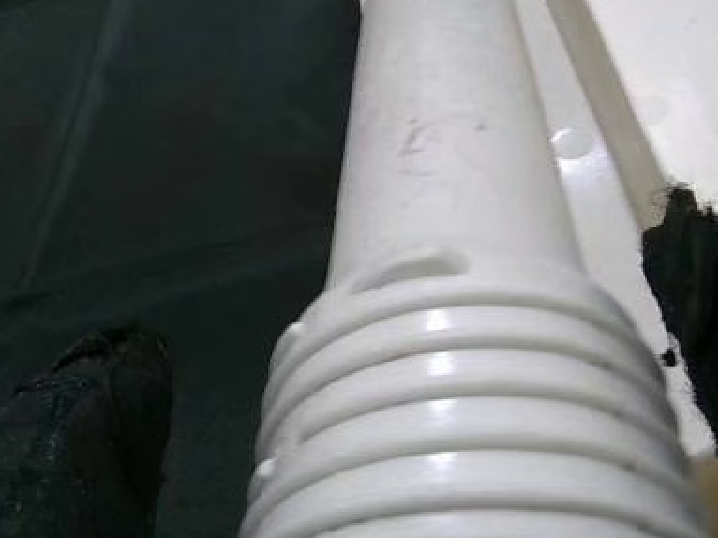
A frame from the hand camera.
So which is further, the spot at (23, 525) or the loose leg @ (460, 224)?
The loose leg @ (460, 224)
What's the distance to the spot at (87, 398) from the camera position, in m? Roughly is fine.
Approximately 0.08 meters
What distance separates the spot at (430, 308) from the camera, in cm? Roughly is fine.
Approximately 8 centimeters
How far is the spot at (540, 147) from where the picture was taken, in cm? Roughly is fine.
Approximately 12 centimeters
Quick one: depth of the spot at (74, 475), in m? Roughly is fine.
Approximately 0.07 meters
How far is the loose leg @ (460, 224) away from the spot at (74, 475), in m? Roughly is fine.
Approximately 0.05 meters
